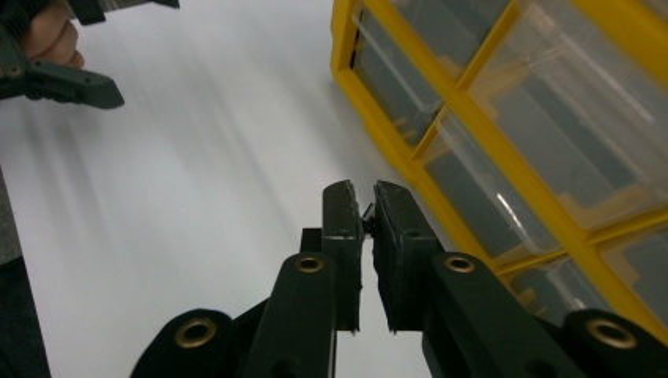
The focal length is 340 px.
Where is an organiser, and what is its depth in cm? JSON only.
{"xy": [495, 199], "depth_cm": 22.9}
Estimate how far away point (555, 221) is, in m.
0.200
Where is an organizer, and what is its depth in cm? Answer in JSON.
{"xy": [506, 92], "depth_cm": 20.1}
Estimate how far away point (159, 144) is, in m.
0.320
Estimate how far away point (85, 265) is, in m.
0.268
